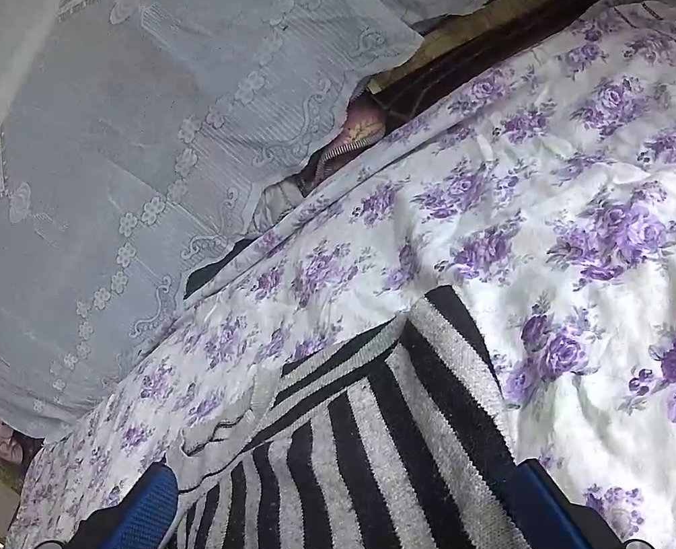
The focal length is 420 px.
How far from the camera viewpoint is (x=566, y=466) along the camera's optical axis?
0.110m

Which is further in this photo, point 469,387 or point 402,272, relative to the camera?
point 402,272

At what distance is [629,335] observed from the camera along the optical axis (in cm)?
13.0

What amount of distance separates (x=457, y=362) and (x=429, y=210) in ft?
0.613

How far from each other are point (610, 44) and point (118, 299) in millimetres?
868

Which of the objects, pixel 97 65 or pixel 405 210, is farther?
pixel 97 65

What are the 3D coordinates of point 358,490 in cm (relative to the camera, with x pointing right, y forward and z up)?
(0.8, 15.5, -8.9)

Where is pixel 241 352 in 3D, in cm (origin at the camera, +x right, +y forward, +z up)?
(-10.5, 43.1, -8.2)

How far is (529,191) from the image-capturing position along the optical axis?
25.6 cm

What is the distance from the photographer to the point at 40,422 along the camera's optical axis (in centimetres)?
92.6

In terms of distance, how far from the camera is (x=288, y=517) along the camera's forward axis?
0.553ft

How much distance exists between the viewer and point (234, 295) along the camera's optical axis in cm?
50.8

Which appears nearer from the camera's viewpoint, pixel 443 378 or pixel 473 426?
pixel 473 426

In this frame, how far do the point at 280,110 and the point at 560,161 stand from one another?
406 mm

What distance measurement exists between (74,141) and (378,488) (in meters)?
0.746

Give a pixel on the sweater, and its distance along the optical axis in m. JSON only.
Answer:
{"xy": [345, 496], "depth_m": 0.156}

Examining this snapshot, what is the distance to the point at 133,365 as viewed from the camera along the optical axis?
817 mm

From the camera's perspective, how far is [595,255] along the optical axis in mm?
175
